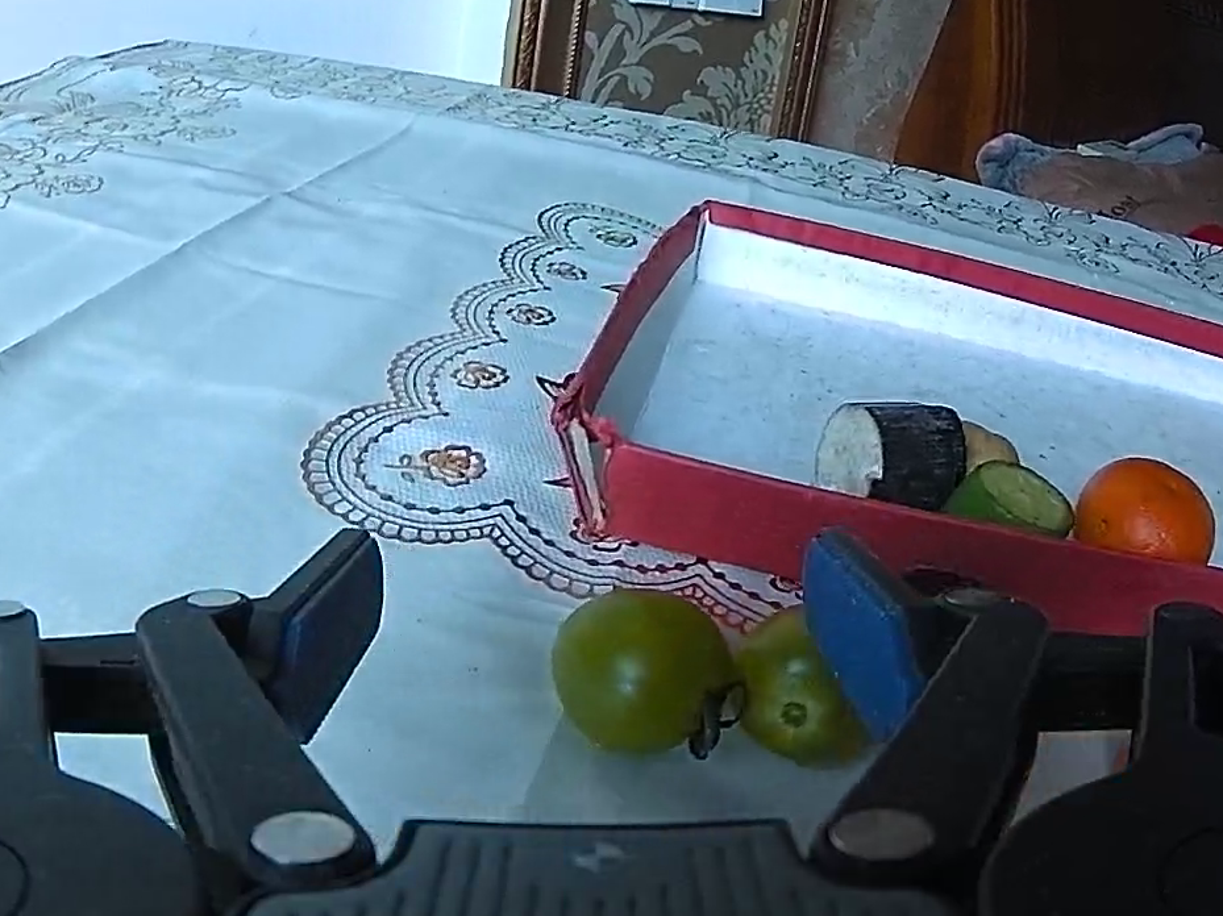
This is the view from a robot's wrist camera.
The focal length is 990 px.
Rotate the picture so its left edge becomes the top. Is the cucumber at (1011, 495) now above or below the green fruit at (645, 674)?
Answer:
Below.
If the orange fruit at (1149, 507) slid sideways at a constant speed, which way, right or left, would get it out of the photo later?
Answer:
Left.
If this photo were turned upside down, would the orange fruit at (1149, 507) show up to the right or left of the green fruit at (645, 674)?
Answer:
Left.
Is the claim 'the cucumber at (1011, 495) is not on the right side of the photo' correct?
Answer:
No.
